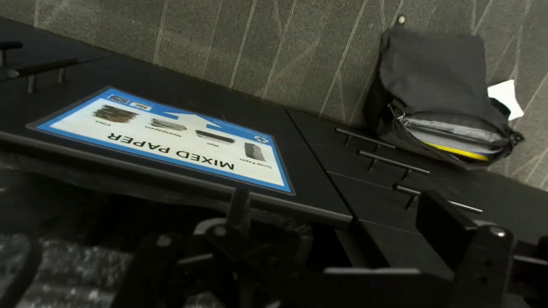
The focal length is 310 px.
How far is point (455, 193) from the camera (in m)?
0.621
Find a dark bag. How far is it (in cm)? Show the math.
Position in the image: (432, 77)
Edges: (373, 77), (511, 113)
Span in pixels = √((511 − 373)² + (113 − 77)²) = 143 px
Real span ≈ 47.9 cm
Depth = focal length × real span ÷ span in pixels = 310 × 47.9 ÷ 143 = 103.8 cm
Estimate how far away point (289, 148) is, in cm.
53.4
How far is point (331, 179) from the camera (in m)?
0.463
